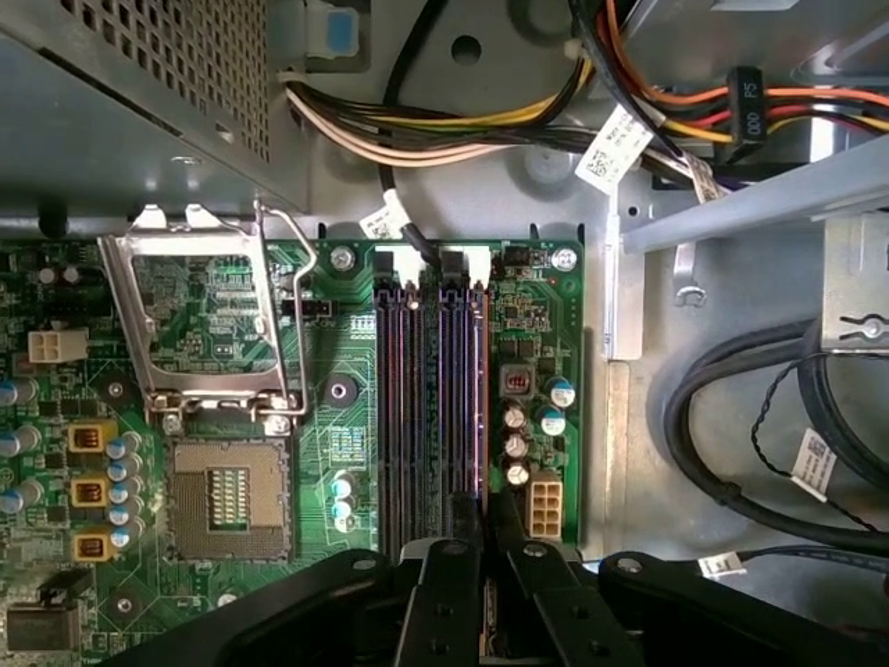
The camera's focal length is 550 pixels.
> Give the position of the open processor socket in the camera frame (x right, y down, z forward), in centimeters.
(-7.3, 5.2, 18.5)
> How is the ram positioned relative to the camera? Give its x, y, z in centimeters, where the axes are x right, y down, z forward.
(1.1, 2.0, 17.0)
